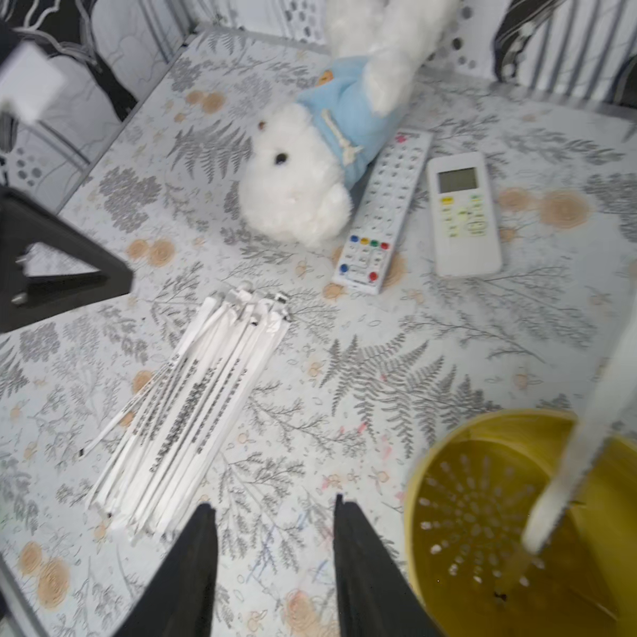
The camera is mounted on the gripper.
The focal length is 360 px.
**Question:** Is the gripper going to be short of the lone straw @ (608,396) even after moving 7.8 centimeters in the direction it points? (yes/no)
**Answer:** No

